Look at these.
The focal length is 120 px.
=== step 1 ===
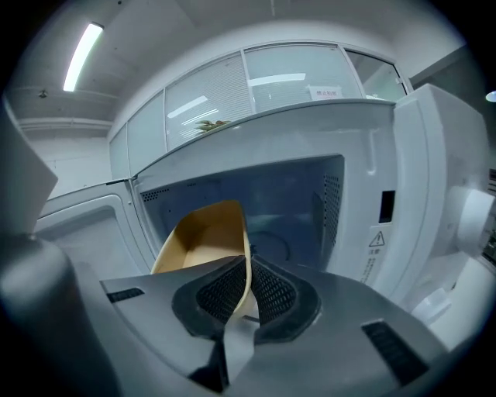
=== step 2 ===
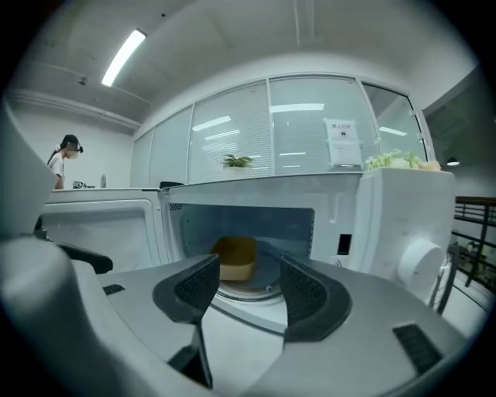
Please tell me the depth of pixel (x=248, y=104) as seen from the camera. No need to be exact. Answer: 1135 mm
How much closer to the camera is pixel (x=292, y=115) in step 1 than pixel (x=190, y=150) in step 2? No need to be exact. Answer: 1330 mm
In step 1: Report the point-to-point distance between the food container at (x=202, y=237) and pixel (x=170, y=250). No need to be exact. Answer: 54 mm
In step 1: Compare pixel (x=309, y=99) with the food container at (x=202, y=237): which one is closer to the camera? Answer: the food container at (x=202, y=237)
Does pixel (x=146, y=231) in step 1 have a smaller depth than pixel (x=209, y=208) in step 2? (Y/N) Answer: Y
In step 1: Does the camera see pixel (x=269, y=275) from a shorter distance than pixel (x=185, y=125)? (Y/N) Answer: Y
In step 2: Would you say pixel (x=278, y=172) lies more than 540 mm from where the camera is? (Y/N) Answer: Y
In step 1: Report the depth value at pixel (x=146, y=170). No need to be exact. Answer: 139 mm
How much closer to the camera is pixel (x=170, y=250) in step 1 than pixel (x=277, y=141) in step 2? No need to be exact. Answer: 910 mm
